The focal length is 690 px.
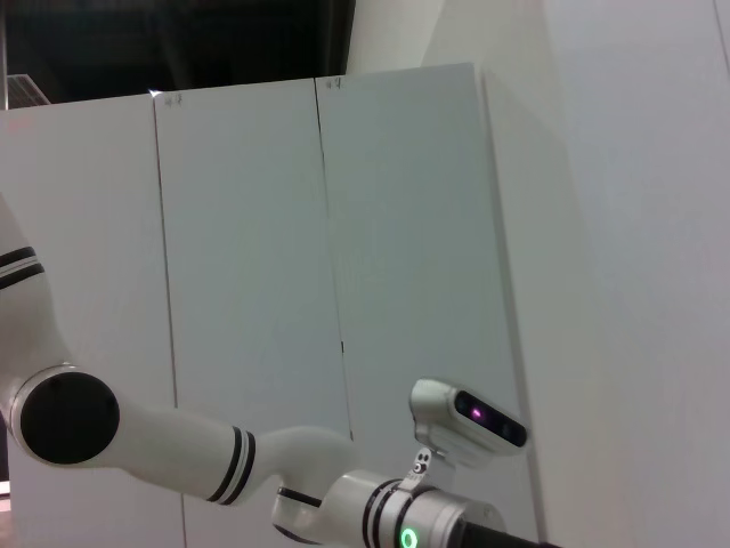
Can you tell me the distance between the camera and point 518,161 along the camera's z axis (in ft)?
4.07

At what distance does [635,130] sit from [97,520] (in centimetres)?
120.2

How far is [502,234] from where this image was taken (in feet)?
4.55

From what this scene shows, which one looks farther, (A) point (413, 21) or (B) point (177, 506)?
(A) point (413, 21)

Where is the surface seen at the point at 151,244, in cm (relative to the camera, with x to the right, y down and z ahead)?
(-45.7, -6.5, 143.2)

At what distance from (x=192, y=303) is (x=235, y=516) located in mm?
434

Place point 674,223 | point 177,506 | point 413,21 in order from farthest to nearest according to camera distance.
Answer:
point 413,21 → point 177,506 → point 674,223

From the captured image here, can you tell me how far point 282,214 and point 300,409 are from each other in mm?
403

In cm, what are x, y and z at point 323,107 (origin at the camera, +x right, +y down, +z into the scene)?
(-10.4, -35.7, 146.5)

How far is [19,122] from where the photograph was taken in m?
1.44

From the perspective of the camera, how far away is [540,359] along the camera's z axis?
1248 millimetres

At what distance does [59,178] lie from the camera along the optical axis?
1.43 m

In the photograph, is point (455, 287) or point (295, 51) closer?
point (455, 287)

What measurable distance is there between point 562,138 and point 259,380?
2.486ft

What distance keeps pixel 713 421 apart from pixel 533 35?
65.5 cm

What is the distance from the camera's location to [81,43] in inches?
157.59

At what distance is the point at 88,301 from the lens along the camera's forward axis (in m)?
1.42

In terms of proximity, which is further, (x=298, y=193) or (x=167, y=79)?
(x=167, y=79)

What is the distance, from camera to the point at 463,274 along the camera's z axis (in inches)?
55.27

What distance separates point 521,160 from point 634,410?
1.632ft

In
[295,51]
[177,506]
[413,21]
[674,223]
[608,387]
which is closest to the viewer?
[674,223]

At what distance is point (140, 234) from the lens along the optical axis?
1433 millimetres

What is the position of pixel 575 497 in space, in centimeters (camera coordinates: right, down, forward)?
(33.9, 37.0, 116.4)
